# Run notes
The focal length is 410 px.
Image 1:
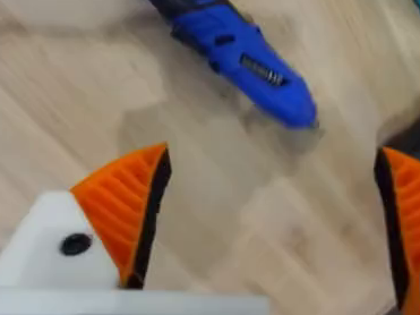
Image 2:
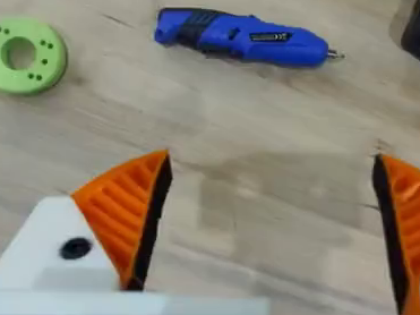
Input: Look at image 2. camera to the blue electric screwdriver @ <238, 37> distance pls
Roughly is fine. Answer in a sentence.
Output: The blue electric screwdriver @ <238, 37> sits 468 millimetres from the camera.
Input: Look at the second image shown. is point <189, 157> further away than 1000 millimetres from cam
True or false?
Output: False.
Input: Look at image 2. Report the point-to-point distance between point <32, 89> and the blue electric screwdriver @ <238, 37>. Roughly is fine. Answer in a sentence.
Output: The Euclidean distance from point <32, 89> to the blue electric screwdriver @ <238, 37> measures 237 millimetres.
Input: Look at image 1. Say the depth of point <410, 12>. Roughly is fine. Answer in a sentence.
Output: Point <410, 12> sits 404 millimetres from the camera.
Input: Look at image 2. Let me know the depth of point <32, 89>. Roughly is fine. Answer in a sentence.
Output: Judging by eye, point <32, 89> is 487 millimetres from the camera.
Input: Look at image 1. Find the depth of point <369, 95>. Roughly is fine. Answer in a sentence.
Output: From the lens, point <369, 95> is about 424 millimetres away.
